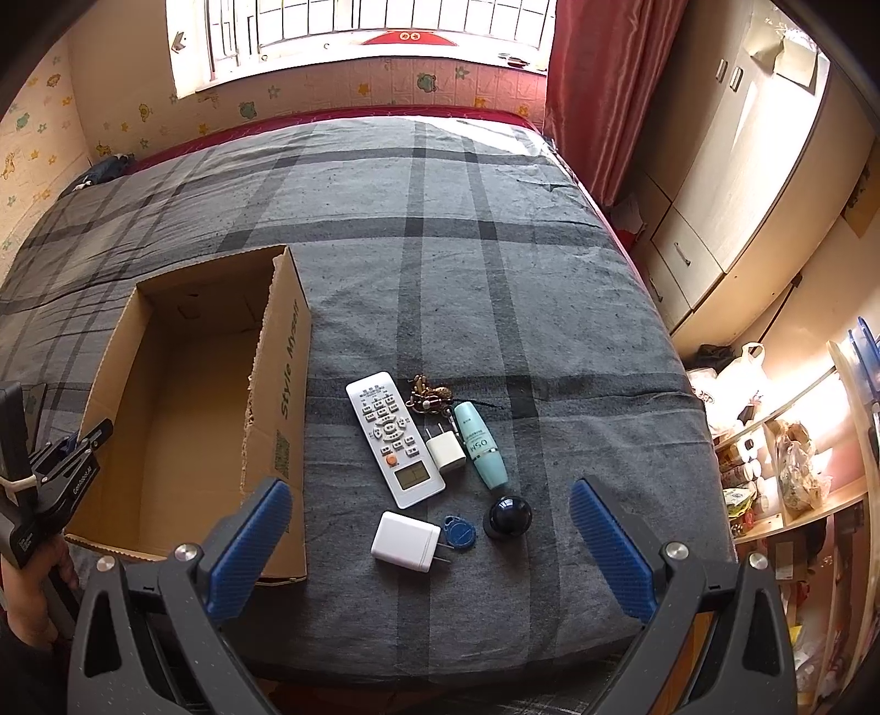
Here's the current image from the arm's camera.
Question: Ignore everything else; how wide is the white remote? (Unit: millimetres) A rough figure will do.
Answer: 45 mm.

Question: Of the white remote and the small white charger near (405, 542), which one is farther from the camera?
Answer: The white remote.

Question: So how far is the small white charger near (405, 542) from the white remote near (411, 475)? (Unit: millimetres) A rough figure will do.
Answer: 63 mm.

